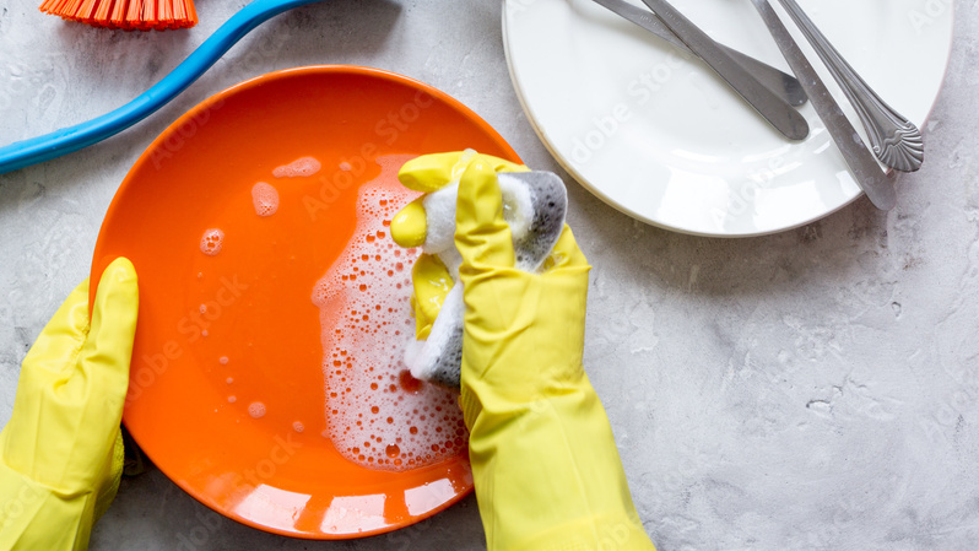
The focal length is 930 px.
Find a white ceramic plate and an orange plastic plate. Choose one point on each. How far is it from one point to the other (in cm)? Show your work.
White ceramic plate: pixel (676, 96), depth ≈ 44.5 cm
Orange plastic plate: pixel (260, 295), depth ≈ 43.3 cm
Difference across the image ≈ 21.7 cm
Depth difference = 44.5 - 43.3 = 1.2 cm
Distance = √(difference across the image² + depth difference²) = √(21.7² + 1.2²) = 21.7 cm
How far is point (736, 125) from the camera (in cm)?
44.4
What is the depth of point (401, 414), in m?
0.431
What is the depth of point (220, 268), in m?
0.433
